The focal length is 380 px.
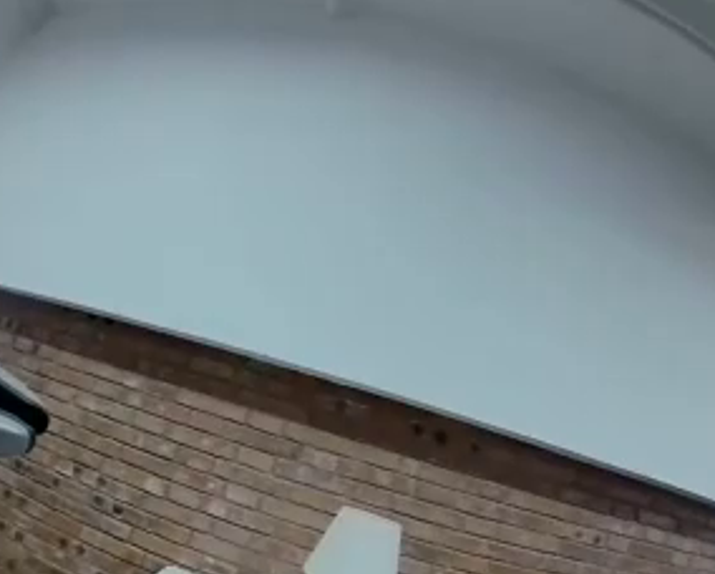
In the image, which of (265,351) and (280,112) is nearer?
(265,351)

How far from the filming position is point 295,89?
1407 mm

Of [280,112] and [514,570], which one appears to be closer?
[514,570]

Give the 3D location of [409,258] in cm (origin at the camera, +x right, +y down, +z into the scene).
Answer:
(15.3, -8.7, 116.9)

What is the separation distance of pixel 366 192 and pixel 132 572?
1.402 metres

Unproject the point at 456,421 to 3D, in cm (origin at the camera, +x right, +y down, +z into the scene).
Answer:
(31.9, 40.4, 113.2)

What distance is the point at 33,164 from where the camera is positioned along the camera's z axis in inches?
47.10

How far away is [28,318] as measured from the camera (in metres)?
1.093

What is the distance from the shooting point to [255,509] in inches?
36.97

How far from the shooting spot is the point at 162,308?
1.024 m

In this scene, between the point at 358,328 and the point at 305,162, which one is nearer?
the point at 358,328

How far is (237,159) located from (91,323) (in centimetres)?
74.9

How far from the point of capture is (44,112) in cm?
131.0

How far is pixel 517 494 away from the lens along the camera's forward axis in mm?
1061

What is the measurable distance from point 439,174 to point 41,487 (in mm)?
1687

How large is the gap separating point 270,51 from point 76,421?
5.206ft

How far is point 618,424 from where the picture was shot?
1.060 meters

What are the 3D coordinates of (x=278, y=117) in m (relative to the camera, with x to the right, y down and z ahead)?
(-0.261, -0.611, 1.340)

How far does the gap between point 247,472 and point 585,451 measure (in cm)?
101.5

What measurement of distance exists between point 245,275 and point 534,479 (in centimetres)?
110.5

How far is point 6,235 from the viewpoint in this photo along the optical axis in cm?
107.3
